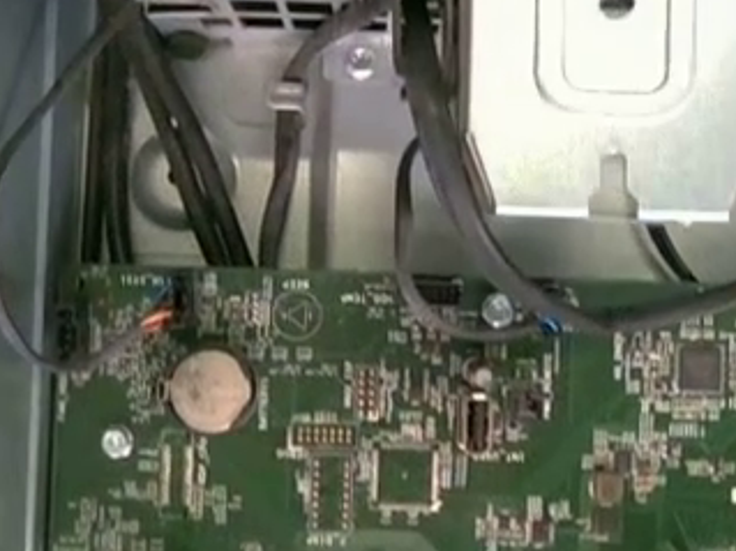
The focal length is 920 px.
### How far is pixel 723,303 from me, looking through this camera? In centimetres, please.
Close to 22.2 centimetres.

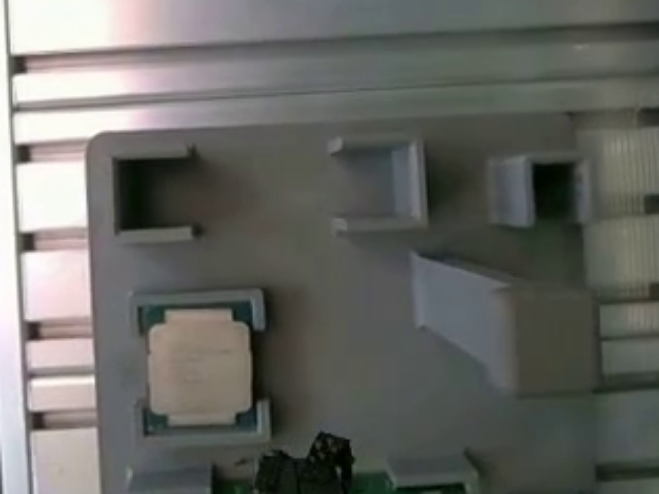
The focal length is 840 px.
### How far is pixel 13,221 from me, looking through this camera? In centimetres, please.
Close to 36.1 centimetres.

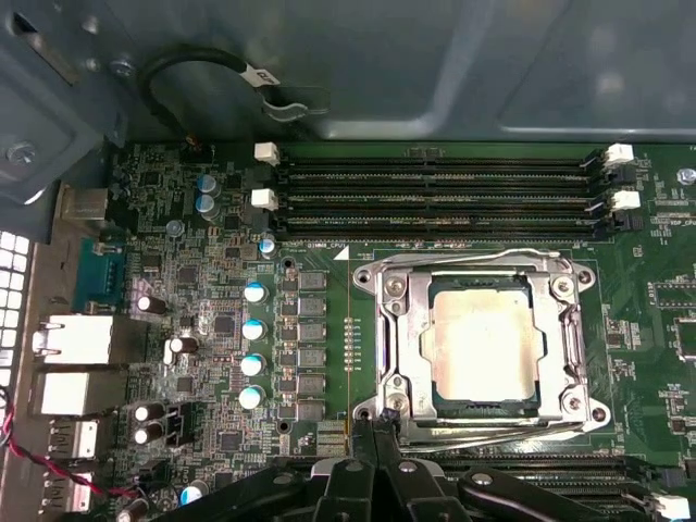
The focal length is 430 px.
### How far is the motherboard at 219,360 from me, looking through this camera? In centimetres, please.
Close to 17.8 centimetres.

